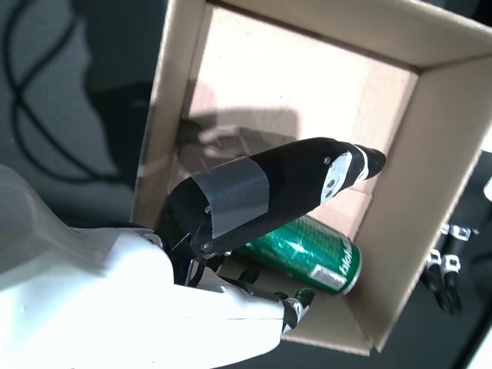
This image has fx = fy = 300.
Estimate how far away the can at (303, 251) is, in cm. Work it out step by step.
Physical size ≈ 4.9 cm
Edge pixels: (292, 275), (317, 222)
Apparent size = √((317 - 292)² + (275 - 222)²) = 59 px
Distance from the camera = focal length · physical size / apparent size = 300 · 4.9 / 59 = 24.9 cm
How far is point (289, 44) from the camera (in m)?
0.242
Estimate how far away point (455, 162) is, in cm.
19.3
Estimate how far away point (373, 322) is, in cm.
23.0
